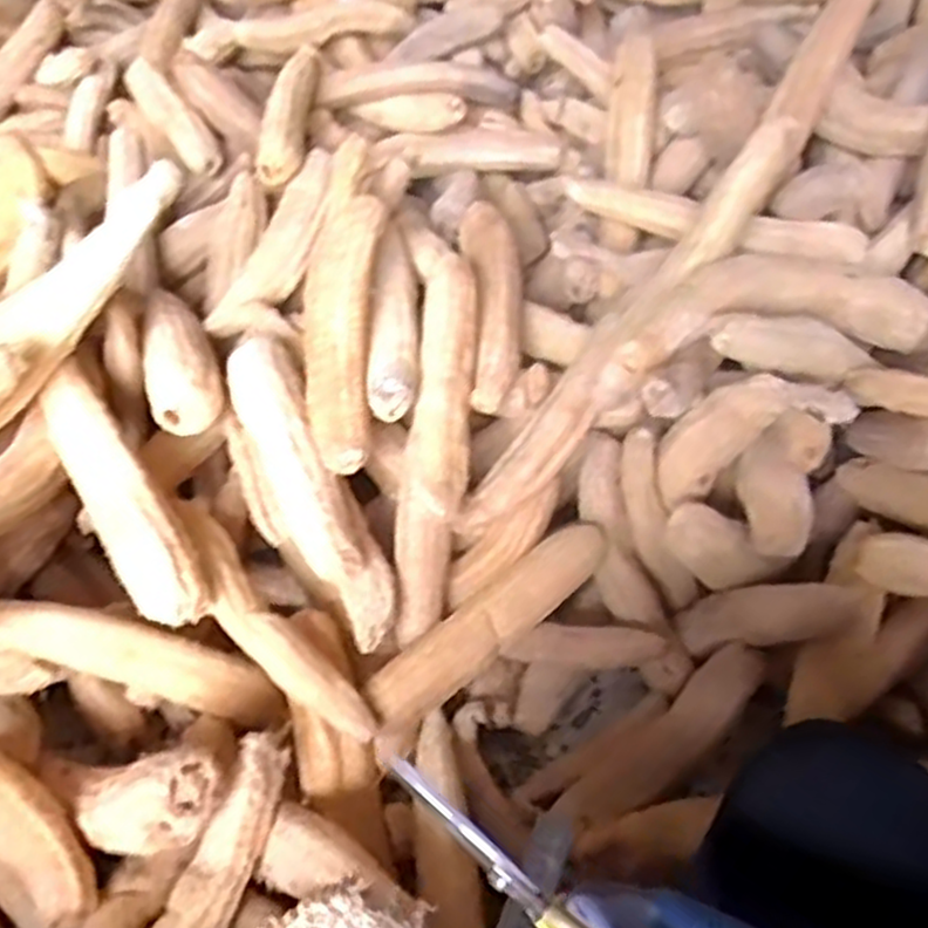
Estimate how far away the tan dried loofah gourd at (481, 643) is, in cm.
98.4
